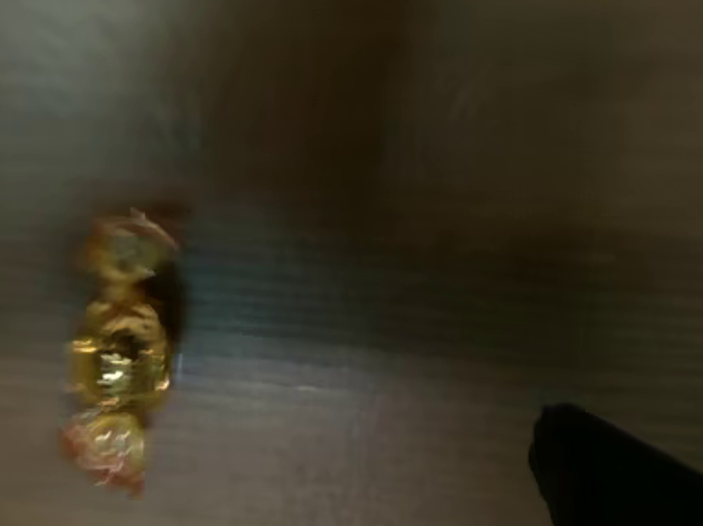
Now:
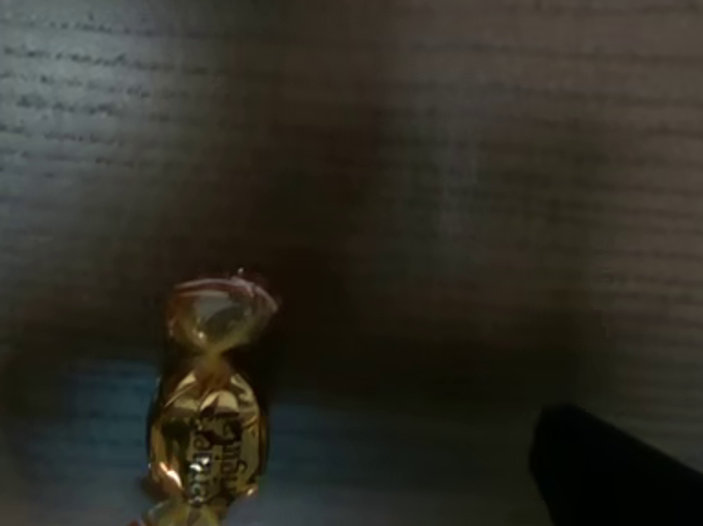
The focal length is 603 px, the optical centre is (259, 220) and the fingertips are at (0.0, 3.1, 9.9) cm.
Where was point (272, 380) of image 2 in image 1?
[187, 299]
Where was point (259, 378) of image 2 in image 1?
[172, 306]
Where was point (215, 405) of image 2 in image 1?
[124, 329]
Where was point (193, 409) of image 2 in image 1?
[105, 333]
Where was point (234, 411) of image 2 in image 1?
[138, 334]
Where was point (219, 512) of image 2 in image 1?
[136, 417]
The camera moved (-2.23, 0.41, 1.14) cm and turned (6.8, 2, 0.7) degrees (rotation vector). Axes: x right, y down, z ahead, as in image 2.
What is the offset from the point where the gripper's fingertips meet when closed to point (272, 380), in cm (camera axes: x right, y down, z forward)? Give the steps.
In image 1: (187, 299)
Lens distortion: small
With the camera's turn undone = (187, 299) rotated by (-6.8, -2, -0.7) degrees = (165, 375)
Parallax in x = 165 - 272 = -107 px
Pixels from centre = 165 - 259 = -94 px
Depth = (focal length * move right - pixels from centre * move ahead) / parallax = (603 * (-2.23) - (-94) * 1.14) / (-107) = (-1344.69 - (-107.16)) / (-107) = -1237.53 / (-107) = 11.6 cm
Right of the camera = (x - centre x) * depth / focal length = (272 - 259) * 11.6 / 603 = 0.3 cm
Down from the camera = (y - centre y) * depth / focal length = (380 - 220) * 11.6 / 603 = 3.1 cm
From the fingertips = (right, down, depth) - fingertips = (0.3, 3.1, 11.6) - (0.0, 3.1, 9.9) = (0.3, 0.0, 1.7) cm
Would closing now pinch that exact spot? maybe
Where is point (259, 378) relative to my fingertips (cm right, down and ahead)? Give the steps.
In image 1: (172, 306)
Lens distortion: small
With the camera's turn undone = (172, 306) rotated by (-6.8, -2, -0.7) degrees = (149, 383)
Parallax in x = 149 - 259 = -110 px
Pixels from centre = 149 - 259 = -110 px
Depth = (focal length * move right - pixels from centre * move ahead) / parallax = (603 * (-2.23) - (-110) * 1.14) / (-110) = (-1344.69 - (-125.4)) / (-110) = -1219.29 / (-110) = 11.1 cm
Right of the camera = (x - centre x) * depth / focal length = (259 - 259) * 11.1 / 603 = 0.0 cm
Down from the camera = (y - centre y) * depth / focal length = (378 - 220) * 11.1 / 603 = 2.9 cm
From the fingertips = (right, down, depth) - fingertips = (0.0, 2.9, 11.1) - (0.0, 3.1, 9.9) = (0.0, -0.2, 1.2) cm
Would closing now pinch that exact spot? maybe
